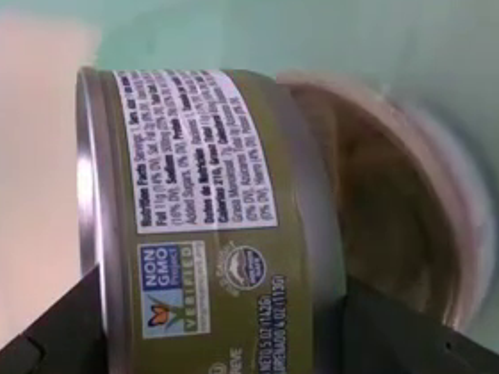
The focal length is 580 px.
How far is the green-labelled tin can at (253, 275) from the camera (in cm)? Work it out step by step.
Physical size: about 3.6 cm
Endpoints: (103, 284), (343, 271)
Size in pixels = sqrt((343 - 103)^2 + (284 - 271)^2) = 240 px
Depth = focal length * physical size / size in pixels = 580 * 3.6 / 240 = 8.7 cm
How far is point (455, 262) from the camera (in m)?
0.130
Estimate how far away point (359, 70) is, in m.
0.172
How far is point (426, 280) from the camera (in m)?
0.132
